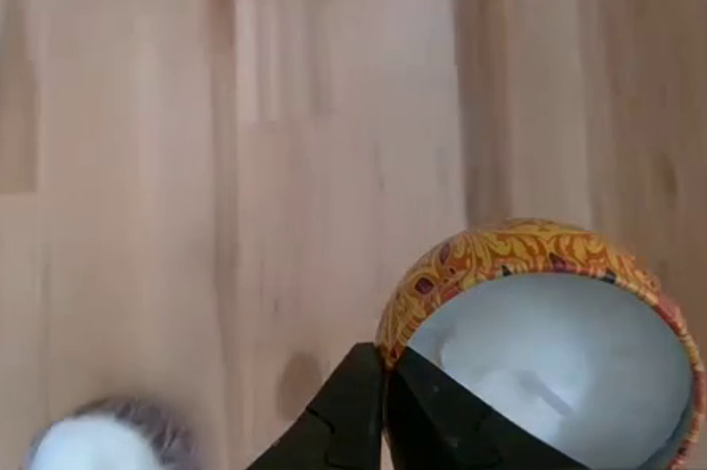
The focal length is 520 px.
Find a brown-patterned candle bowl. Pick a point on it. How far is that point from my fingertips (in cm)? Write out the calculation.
Where the fingertips would meet: at (391, 365), depth ≈ 10.9 cm
Brown-patterned candle bowl: at (526, 305), depth ≈ 10.8 cm
Forward = object depth - fingertip depth = 10.8 - 10.9 = -0.1 cm
Right of the fingertips ≈ 2.8 cm
Down from the fingertips ≈ -1.3 cm
Straight-line distance = √(forward² + right² + down²) = √((-0.1)² + 2.8² + (-1.3)²) = 3.1 cm
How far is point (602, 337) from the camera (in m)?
0.107
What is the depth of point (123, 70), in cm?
22.3
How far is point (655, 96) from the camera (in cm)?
18.2
